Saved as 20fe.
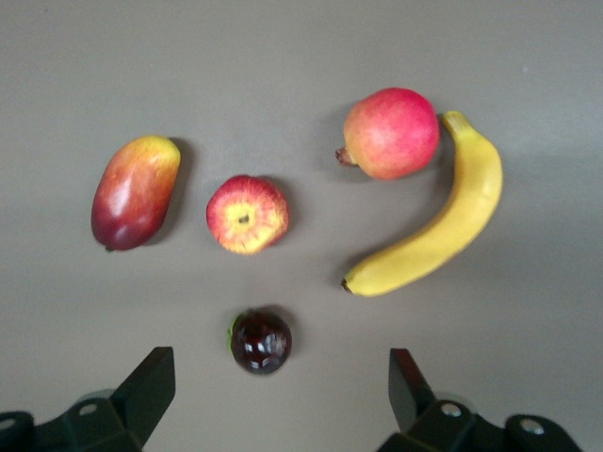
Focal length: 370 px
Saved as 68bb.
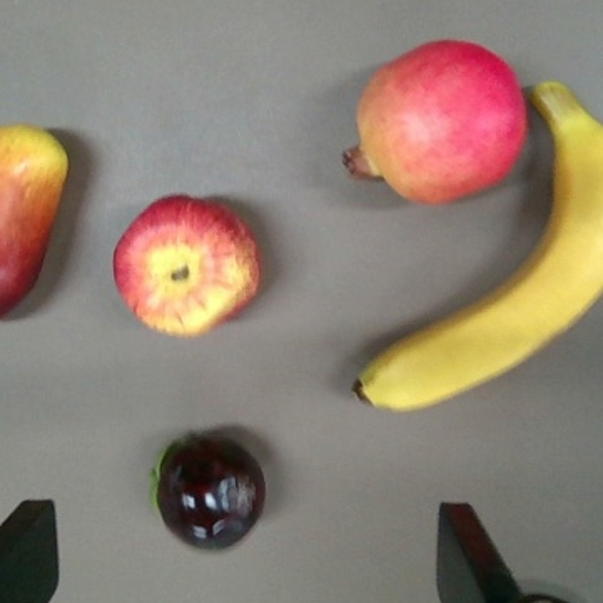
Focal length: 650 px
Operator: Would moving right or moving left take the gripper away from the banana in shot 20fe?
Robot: left
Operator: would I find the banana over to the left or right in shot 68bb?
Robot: right
